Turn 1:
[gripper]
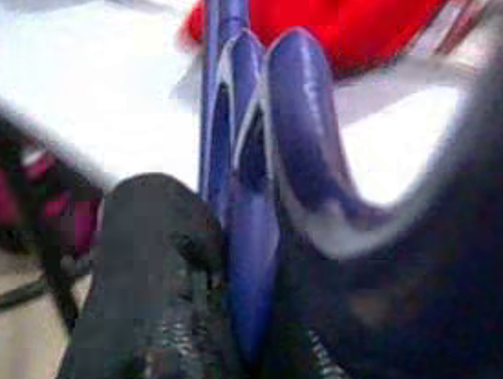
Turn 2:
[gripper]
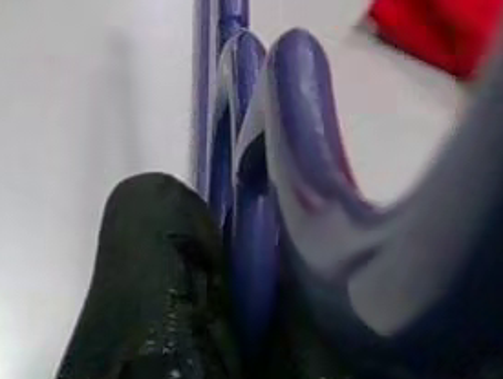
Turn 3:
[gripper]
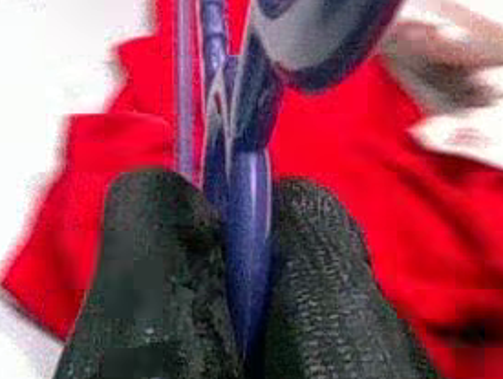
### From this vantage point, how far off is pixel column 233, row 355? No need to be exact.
0.07 metres

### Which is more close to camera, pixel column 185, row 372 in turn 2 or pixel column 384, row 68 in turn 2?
Pixel column 185, row 372 in turn 2

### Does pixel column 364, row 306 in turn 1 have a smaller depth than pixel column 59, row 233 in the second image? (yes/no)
Yes

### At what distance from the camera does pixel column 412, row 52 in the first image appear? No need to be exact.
0.32 metres

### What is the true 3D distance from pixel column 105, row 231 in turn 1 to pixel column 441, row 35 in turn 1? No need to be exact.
0.27 metres

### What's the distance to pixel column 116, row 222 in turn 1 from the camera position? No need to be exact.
0.08 metres

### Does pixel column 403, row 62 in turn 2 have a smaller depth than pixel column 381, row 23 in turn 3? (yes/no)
No

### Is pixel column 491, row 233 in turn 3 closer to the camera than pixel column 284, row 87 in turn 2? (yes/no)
No

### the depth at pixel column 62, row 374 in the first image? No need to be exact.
0.06 metres

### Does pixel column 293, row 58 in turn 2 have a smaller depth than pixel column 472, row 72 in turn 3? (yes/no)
Yes

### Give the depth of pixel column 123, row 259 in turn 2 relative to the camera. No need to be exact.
0.07 metres

